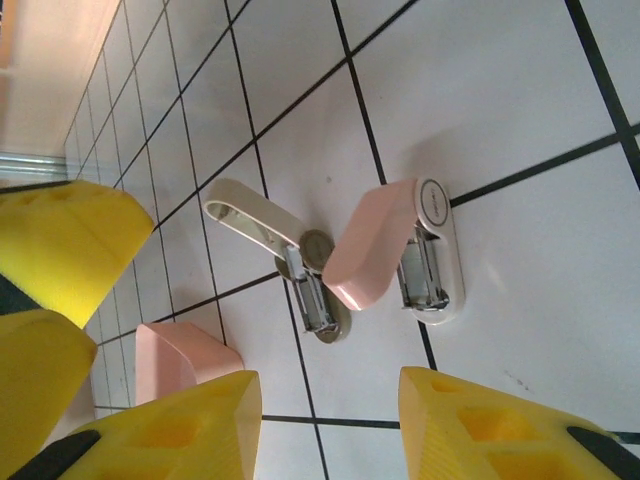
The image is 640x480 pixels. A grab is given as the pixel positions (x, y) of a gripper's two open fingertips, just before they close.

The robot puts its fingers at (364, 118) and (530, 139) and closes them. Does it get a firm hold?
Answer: No

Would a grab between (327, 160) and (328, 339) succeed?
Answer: No

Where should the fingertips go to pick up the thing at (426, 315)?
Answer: [[381, 144], [394, 352]]

